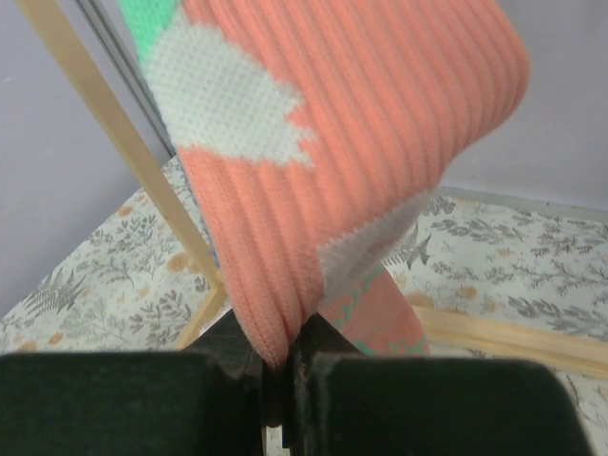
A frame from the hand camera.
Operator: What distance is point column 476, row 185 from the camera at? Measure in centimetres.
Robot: 57.1
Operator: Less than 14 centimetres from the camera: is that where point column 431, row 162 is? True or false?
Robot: true
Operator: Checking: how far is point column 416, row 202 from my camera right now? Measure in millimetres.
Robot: 93
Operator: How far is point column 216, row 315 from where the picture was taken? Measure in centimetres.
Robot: 53.3
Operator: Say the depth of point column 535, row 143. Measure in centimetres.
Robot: 49.1
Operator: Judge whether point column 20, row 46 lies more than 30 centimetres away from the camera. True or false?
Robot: true
